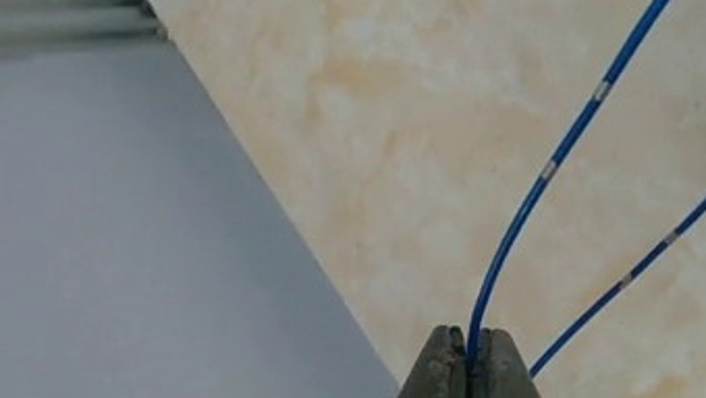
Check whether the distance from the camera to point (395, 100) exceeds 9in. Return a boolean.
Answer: True
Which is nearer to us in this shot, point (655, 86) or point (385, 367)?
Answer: Point (655, 86)
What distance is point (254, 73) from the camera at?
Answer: 20.6in
